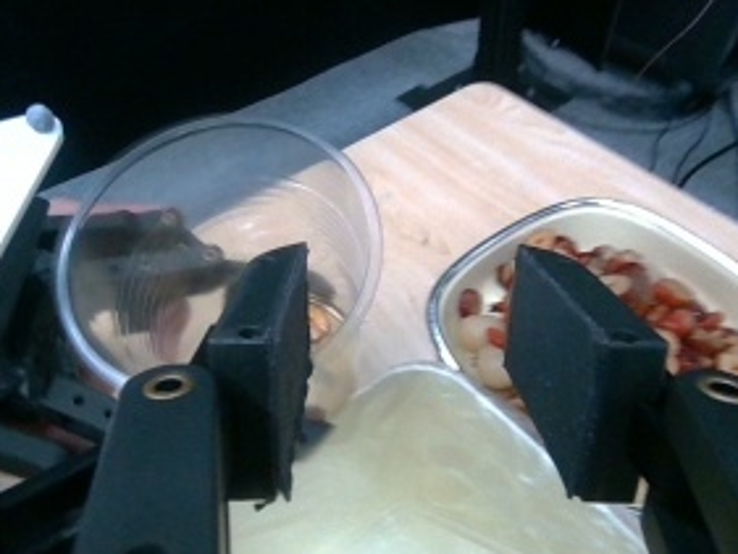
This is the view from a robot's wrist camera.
From the lens, point (3,216) is about 14.3 cm away.
Of point (221,366) and point (442,290), the camera is closer to point (221,366).
Point (723,245) lies at roughly 44.3 cm from the camera.
